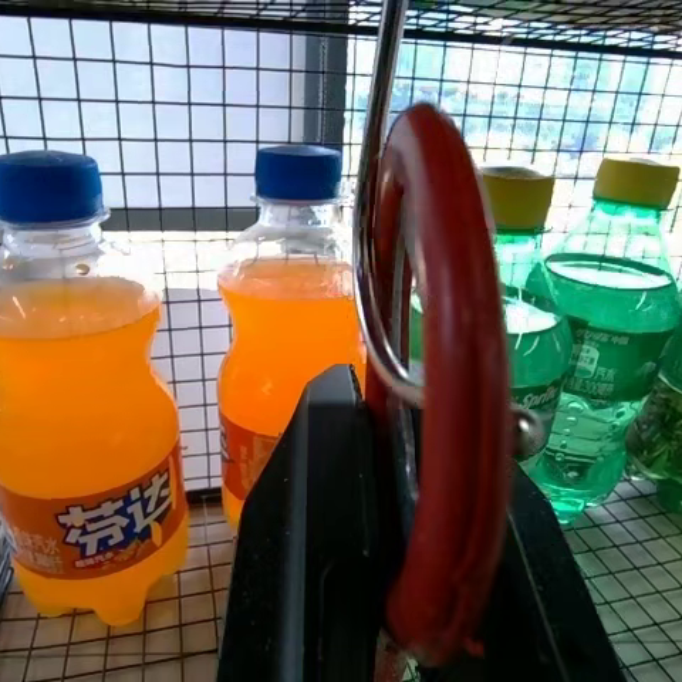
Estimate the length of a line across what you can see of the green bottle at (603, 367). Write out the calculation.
Real size ≈ 15.8 cm
Edges: (603, 161), (603, 500)
Size in the image = 500 - 161 = 339 px
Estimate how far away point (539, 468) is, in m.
0.27
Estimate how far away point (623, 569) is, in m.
0.26
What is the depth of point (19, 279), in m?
0.16
